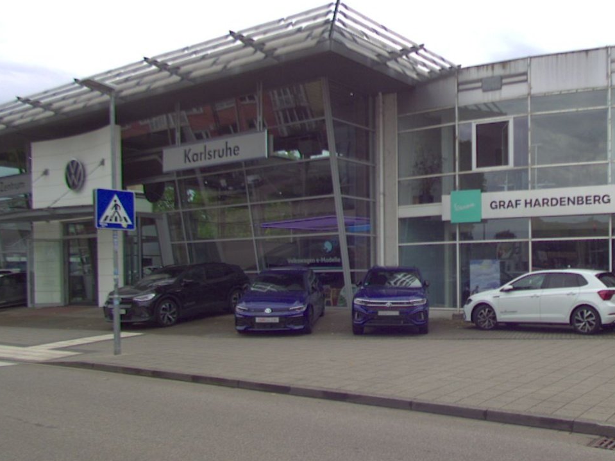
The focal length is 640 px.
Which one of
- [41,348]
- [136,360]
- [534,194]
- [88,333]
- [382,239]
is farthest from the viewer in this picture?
[382,239]

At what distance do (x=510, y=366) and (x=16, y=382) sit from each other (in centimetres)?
769

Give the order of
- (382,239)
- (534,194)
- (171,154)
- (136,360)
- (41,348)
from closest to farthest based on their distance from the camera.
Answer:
(136,360)
(41,348)
(534,194)
(382,239)
(171,154)

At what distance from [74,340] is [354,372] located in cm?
962

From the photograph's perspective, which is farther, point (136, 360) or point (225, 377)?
point (136, 360)

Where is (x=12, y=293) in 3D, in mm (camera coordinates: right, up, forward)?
(-11154, -2454, 26913)

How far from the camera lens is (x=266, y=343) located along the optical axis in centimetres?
1401

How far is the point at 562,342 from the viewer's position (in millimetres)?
12305

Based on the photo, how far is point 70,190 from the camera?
25206mm

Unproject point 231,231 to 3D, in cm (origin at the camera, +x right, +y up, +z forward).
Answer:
(-534, -11, 4883)

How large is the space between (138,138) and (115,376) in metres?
16.8

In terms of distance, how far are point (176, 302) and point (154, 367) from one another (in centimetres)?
739

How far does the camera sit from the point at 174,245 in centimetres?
2467

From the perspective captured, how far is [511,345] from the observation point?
12021 mm

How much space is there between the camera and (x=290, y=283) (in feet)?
59.3

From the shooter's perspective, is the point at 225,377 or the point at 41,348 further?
the point at 41,348

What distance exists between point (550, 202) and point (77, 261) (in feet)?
74.0

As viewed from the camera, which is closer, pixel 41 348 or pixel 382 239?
pixel 41 348

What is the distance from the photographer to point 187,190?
26.1 m

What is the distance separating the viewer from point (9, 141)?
94.5 feet

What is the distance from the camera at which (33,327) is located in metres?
21.0

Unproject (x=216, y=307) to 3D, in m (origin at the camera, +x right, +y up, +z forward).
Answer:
(-2.62, -2.23, 19.63)

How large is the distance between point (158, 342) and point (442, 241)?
10.1m
